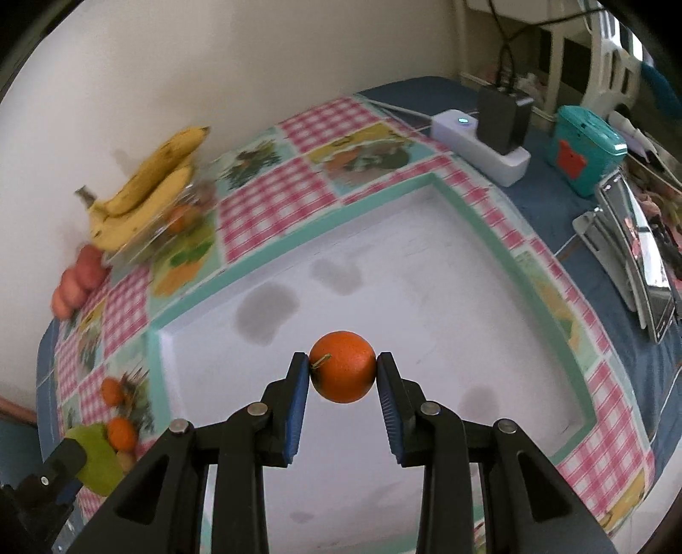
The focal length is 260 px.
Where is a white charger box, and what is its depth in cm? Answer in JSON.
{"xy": [453, 128], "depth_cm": 22.3}
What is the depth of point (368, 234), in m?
0.212
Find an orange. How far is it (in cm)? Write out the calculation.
Pixel: (342, 358)
Edges: (341, 330), (344, 402)
Apparent span = sqrt((344 - 341)^2 + (402 - 330)^2) = 72 px
True span: about 3.4 cm
Distance = focal length * true span / apparent span = 260 * 3.4 / 72 = 12.3 cm
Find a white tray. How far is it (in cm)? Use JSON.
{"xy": [403, 275], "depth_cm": 19.1}
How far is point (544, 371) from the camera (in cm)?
13.7
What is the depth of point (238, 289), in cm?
21.5
